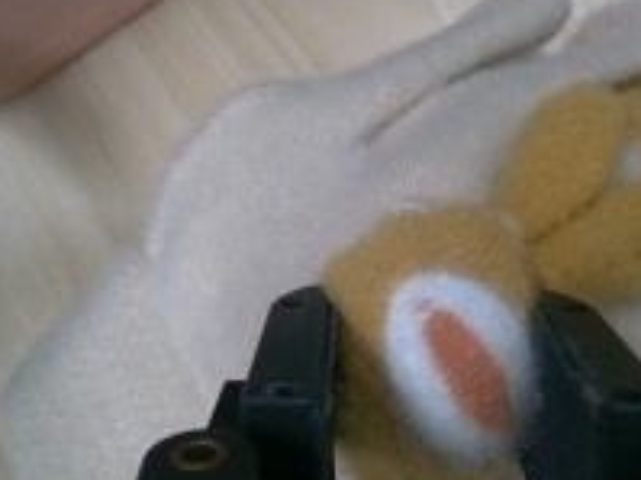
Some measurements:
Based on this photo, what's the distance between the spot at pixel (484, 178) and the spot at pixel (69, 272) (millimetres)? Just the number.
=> 137
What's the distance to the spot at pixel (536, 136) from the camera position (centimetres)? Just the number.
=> 9.3
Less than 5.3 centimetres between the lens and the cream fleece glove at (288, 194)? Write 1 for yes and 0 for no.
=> 0
